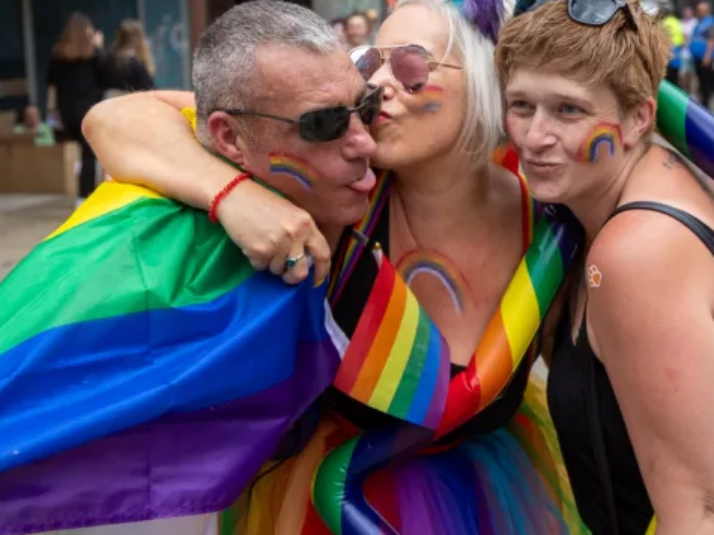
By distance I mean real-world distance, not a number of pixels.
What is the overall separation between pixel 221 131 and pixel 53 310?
1.33 feet

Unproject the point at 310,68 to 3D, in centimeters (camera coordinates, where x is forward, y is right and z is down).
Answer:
(190, -6, -28)

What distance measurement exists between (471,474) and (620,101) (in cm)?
72

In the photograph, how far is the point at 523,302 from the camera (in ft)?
7.20

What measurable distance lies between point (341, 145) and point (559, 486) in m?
0.88

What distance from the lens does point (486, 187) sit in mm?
2463

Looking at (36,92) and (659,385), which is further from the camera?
(36,92)

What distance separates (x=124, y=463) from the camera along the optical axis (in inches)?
68.7

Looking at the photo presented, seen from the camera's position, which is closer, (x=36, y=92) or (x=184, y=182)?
(x=184, y=182)

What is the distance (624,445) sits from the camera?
199 centimetres

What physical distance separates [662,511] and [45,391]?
0.84 metres

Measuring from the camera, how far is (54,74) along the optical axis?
1345 cm

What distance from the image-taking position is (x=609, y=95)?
1956 mm

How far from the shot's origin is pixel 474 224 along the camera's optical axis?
2.43 m

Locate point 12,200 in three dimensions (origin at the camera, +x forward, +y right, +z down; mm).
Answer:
(13585, -3399, -657)

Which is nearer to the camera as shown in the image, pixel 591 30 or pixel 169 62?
pixel 591 30

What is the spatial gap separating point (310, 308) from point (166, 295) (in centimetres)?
22

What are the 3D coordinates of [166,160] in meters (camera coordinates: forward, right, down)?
(1.92, -0.27, -0.15)

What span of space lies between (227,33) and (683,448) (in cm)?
86

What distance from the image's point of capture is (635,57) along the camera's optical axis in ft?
6.42

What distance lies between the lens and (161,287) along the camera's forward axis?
1740mm

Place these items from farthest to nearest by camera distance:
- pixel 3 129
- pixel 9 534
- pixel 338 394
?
pixel 3 129, pixel 338 394, pixel 9 534

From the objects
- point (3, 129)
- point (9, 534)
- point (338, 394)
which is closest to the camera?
point (9, 534)
